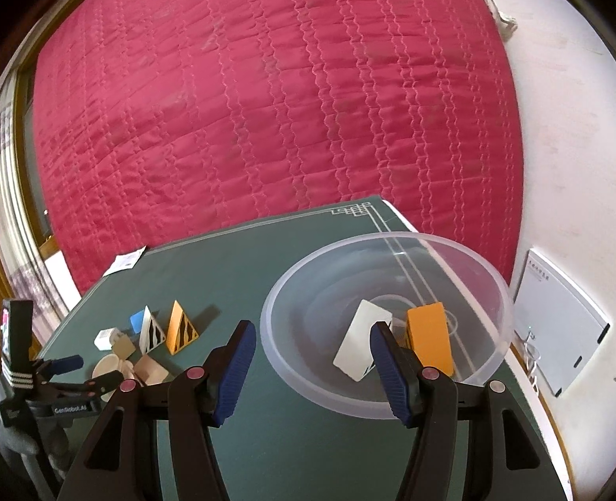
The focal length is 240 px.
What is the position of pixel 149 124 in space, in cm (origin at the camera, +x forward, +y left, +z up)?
(46.5, 40.6, 32.8)

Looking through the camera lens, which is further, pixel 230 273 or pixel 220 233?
pixel 220 233

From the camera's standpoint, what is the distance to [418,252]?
0.28 metres

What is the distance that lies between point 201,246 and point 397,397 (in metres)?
0.52

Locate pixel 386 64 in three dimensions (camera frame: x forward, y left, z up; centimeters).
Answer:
(41.4, -17.5, 42.8)

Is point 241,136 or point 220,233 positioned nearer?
point 241,136

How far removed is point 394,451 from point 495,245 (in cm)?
73.5

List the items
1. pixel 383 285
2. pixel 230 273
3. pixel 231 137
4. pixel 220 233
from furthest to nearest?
1. pixel 220 233
2. pixel 231 137
3. pixel 230 273
4. pixel 383 285

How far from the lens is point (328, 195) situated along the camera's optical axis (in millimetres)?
555

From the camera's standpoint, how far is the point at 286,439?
132mm

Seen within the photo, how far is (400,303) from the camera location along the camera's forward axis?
0.23m

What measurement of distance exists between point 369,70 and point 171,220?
2.016 feet

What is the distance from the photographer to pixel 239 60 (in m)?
0.41

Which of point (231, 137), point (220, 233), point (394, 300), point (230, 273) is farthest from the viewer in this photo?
point (220, 233)

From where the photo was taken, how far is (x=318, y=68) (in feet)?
1.40

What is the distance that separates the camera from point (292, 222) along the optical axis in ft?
1.66

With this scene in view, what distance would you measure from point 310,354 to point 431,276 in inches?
6.34

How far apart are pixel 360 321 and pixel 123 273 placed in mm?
612

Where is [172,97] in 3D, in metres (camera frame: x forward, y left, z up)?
(0.438, 0.331, 0.377)

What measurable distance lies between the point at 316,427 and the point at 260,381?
66 mm

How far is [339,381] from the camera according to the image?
16.8 cm

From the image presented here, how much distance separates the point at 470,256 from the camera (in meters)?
0.21

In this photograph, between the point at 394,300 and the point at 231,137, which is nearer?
the point at 394,300
